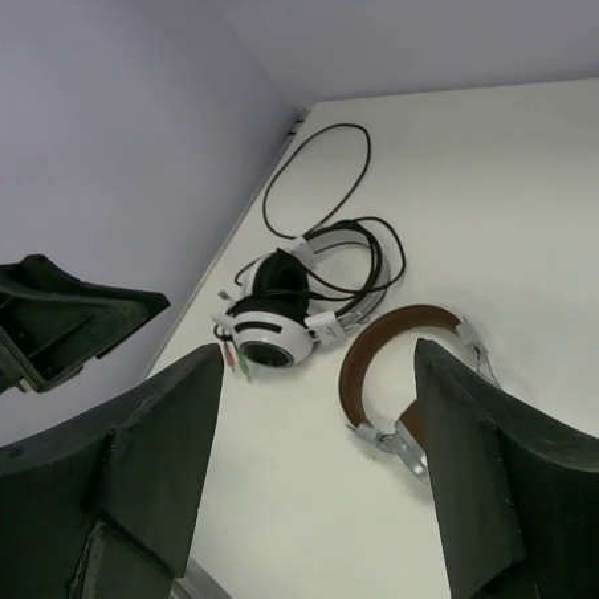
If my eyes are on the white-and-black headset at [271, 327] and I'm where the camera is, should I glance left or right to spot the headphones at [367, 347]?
right
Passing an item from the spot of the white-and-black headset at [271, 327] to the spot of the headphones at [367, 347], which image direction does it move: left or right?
right
